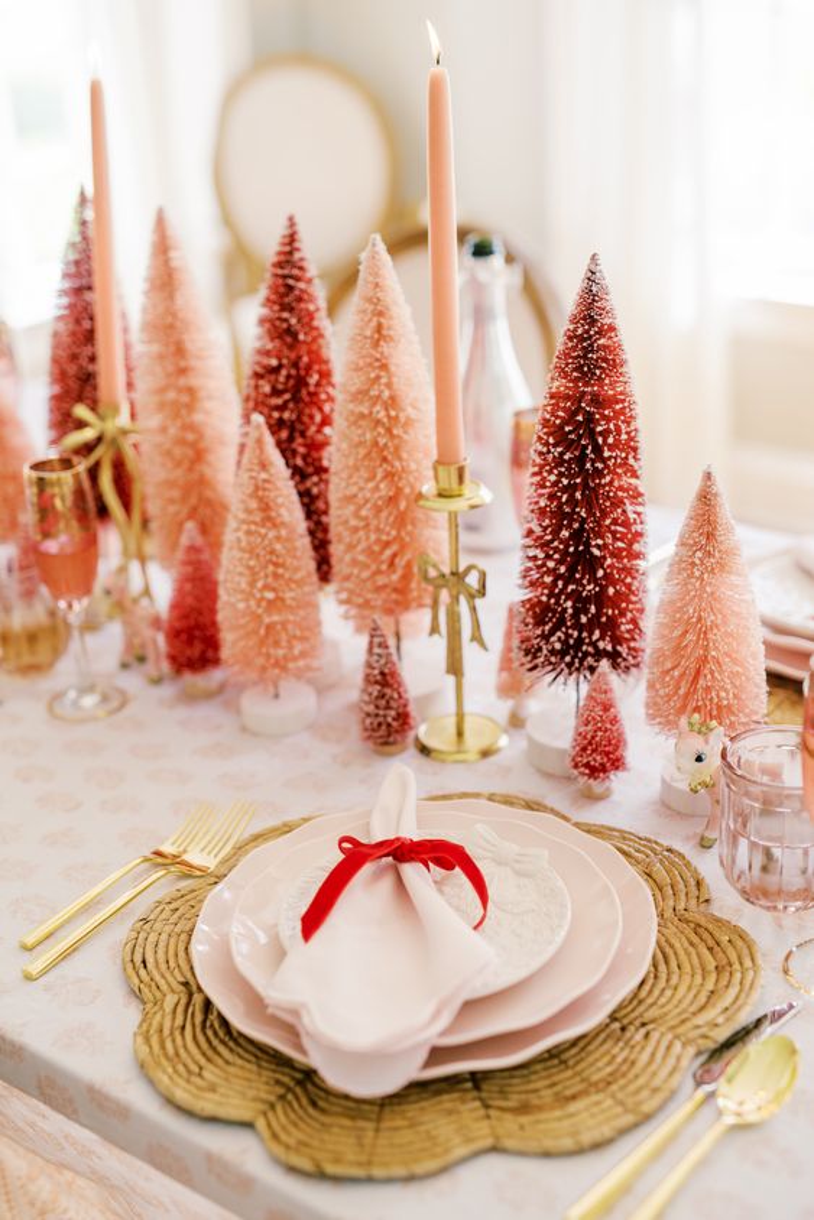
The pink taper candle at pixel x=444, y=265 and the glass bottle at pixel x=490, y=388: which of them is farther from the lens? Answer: the glass bottle
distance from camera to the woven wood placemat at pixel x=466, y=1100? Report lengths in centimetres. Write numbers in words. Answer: one hundred twenty-one centimetres
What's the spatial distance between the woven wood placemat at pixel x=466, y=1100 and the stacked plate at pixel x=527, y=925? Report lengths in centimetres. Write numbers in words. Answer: thirteen centimetres
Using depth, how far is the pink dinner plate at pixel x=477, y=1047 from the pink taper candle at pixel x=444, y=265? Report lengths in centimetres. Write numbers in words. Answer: fifty-three centimetres
